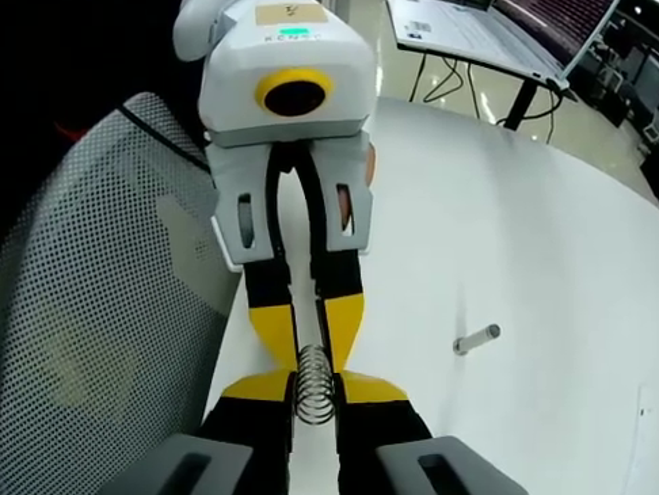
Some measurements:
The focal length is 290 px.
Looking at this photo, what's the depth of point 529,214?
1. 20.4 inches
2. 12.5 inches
2
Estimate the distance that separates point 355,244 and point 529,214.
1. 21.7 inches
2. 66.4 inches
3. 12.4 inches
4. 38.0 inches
3
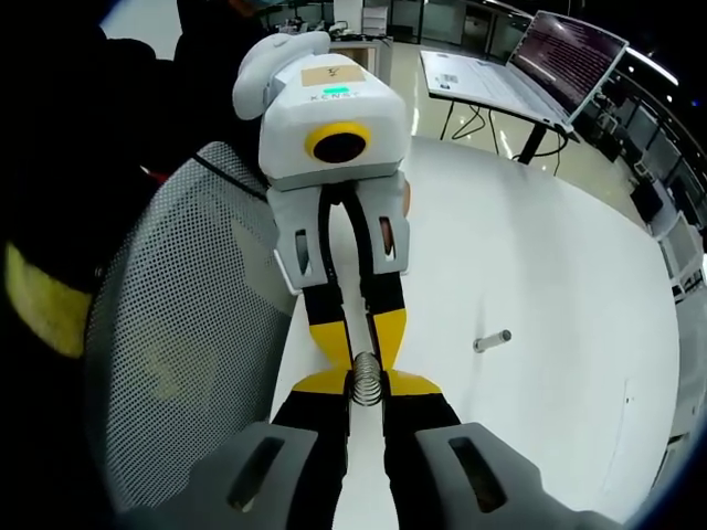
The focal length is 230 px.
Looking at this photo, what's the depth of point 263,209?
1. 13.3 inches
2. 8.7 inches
2
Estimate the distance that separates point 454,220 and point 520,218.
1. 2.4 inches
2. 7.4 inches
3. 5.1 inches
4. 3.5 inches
3
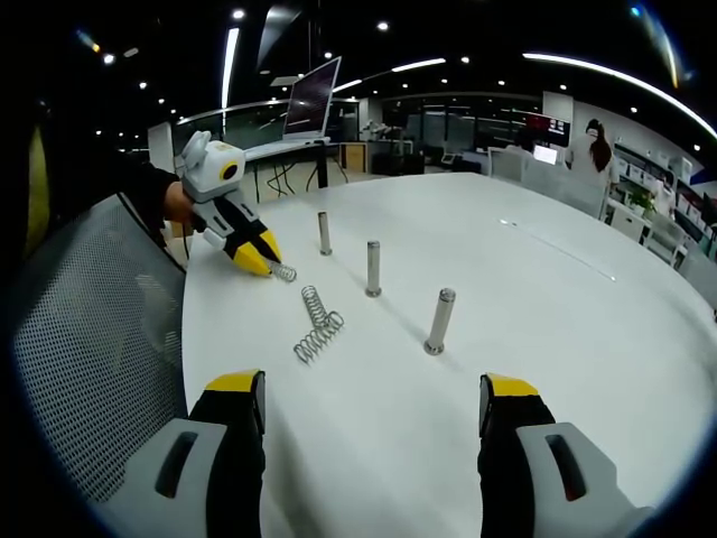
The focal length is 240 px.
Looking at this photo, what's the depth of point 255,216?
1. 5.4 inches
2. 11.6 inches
2
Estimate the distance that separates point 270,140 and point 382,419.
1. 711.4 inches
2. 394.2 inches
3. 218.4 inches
3
